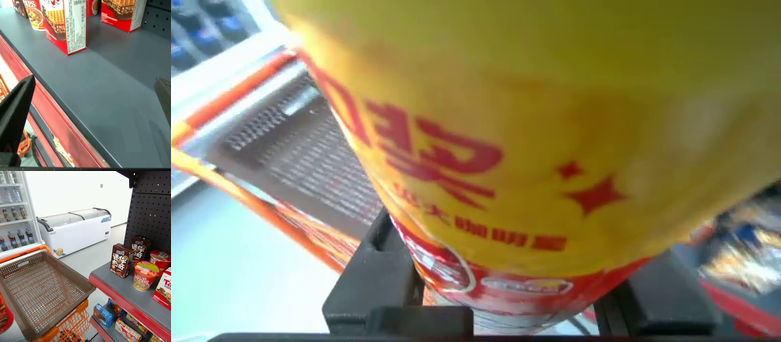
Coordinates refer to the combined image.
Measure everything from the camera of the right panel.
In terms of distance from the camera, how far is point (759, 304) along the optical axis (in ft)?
2.018

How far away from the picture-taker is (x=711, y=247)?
645mm

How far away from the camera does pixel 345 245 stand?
471mm

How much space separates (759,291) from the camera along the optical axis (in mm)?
602

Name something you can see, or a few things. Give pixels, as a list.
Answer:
- can [533, 143]
